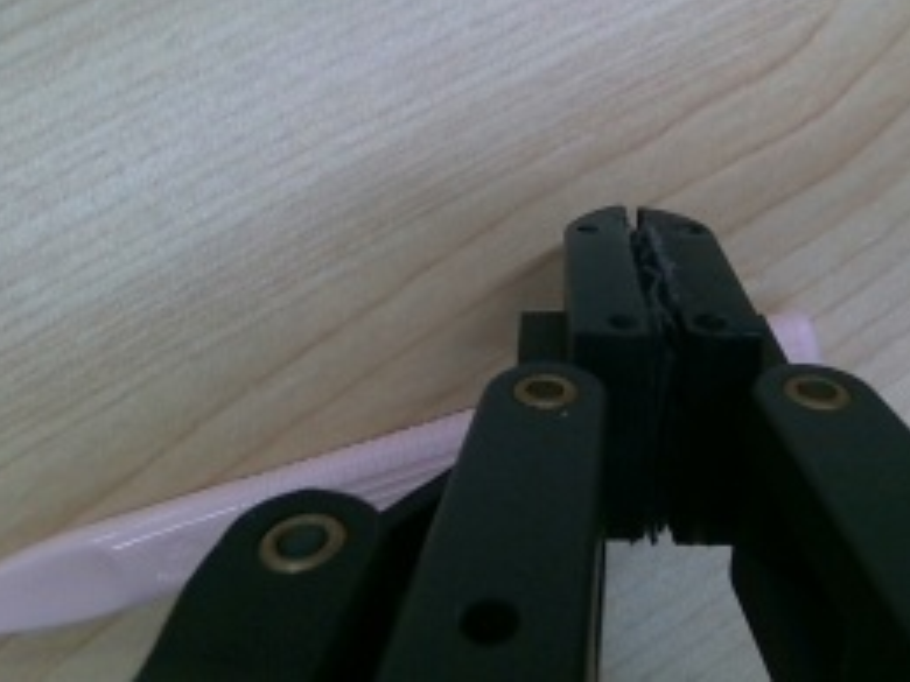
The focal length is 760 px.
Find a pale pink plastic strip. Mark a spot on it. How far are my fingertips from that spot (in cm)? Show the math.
Where the fingertips would meet: at (624, 276), depth ≈ 11.2 cm
Pale pink plastic strip: at (120, 561), depth ≈ 10.6 cm
Ahead = object depth − fingertip depth = 10.6 − 11.2 = -0.6 cm
Right of the fingertips ≈ -7.1 cm
Down from the fingertips ≈ 4.0 cm
Straight-line distance = √(ahead² + right² + down²) = √((-0.6)² + (-7.1)² + 4.0²) = 8.2 cm
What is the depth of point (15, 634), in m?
0.104
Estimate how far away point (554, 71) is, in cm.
11.2
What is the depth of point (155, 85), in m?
0.103
